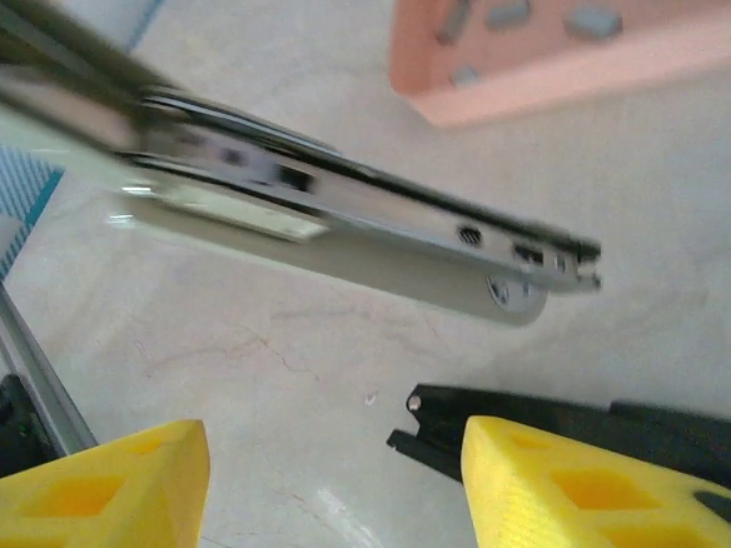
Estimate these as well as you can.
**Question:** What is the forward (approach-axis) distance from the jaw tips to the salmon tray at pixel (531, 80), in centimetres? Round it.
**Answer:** 19 centimetres

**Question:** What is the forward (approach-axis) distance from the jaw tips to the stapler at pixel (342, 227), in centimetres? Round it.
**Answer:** 5 centimetres

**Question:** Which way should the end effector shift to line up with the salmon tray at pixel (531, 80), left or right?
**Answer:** right

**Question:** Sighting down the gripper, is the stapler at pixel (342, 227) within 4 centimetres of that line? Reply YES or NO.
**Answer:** YES

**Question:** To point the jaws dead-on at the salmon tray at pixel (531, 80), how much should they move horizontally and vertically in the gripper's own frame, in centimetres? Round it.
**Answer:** 10 centimetres to the right, then 5 centimetres up

